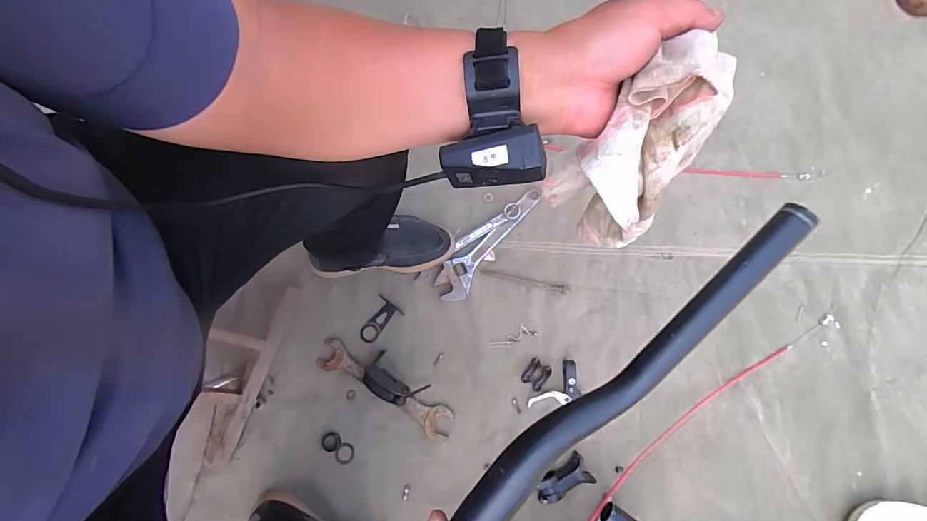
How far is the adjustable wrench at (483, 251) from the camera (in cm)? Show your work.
Edges: (530, 189), (445, 301)
Actual size across the view ≈ 27.1 cm
Apparent size = √((530 − 445)² + (301 − 189)²) = 141 px
Focal length ≈ 410 px
Distance = focal length × actual size ÷ apparent size = 410 × 27.1 ÷ 141 = 78.8 cm
